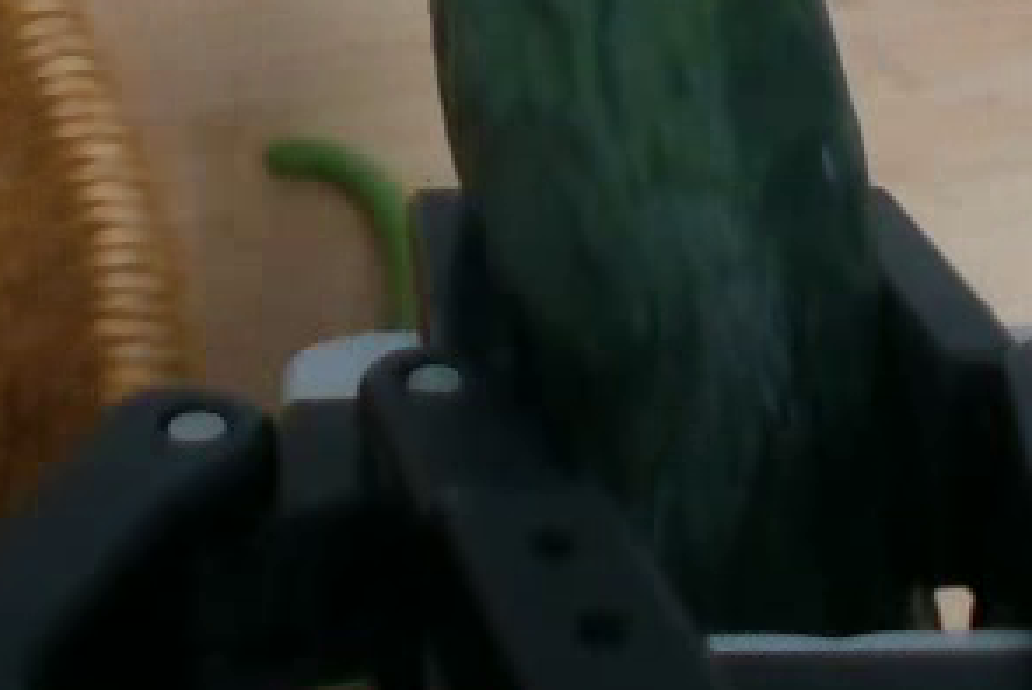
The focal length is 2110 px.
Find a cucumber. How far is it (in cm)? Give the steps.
Position in the image: (652, 103)
Edge pixels: (466, 197), (850, 105)
Apparent size = sqrt((850 - 466)**2 + (197 - 105)**2) = 395 px
Real size ~ 3.1 cm
Distance = focal length * real size / apparent size = 2110 * 3.1 / 395 = 16.6 cm
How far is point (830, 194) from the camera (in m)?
0.163
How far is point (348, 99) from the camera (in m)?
0.333
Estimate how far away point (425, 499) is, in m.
0.128
